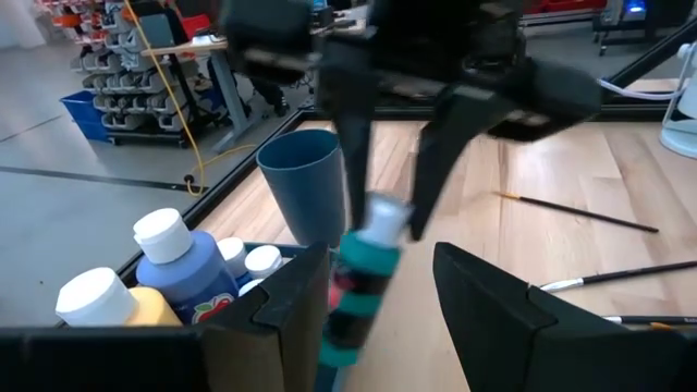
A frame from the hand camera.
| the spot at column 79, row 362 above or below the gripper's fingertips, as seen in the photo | below |
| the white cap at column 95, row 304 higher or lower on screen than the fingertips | lower |
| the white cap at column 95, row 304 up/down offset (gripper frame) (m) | 0.05 down |
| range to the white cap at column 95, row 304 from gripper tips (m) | 0.14 |
